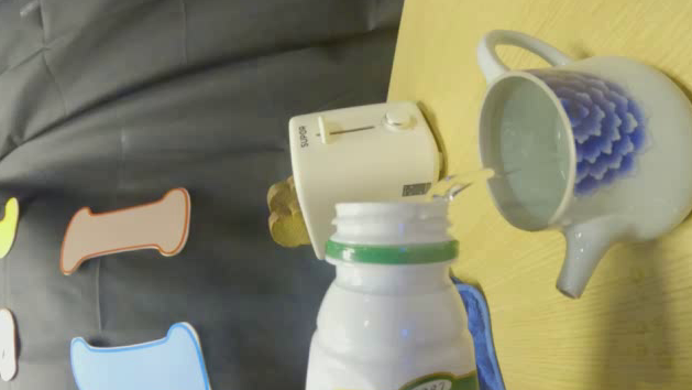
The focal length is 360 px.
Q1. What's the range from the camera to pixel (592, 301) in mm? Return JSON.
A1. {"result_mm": 165}

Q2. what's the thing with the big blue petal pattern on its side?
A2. it's a white teapot with no lid on.

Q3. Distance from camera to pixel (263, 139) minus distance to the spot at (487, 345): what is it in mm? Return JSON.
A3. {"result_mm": 385}

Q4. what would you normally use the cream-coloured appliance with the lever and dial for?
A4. it's a toaster, so it's for toasting slices of bread.

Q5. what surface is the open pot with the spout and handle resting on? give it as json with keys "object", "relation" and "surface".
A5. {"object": "pot", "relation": "on", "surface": "light wooden table"}

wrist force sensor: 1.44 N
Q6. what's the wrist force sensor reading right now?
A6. 1.44 N

